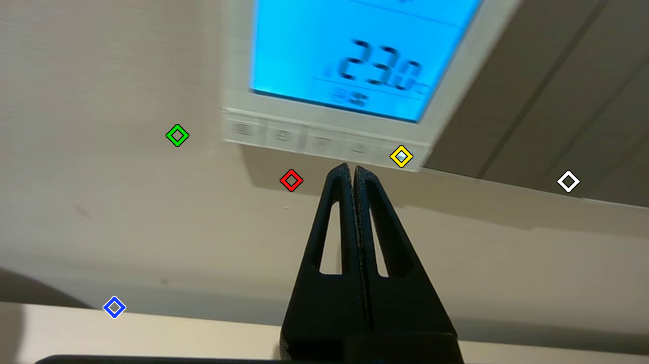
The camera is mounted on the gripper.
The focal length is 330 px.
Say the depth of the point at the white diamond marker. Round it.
Looks like 15 cm.
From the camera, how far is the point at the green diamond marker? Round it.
Its depth is about 16 cm.
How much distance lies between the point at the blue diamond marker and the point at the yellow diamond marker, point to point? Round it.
31 cm or so.
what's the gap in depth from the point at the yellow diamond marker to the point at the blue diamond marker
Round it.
16 cm behind.
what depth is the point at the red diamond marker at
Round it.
I'd estimate 18 cm.
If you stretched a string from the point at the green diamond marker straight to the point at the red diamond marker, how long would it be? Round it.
6 cm or so.
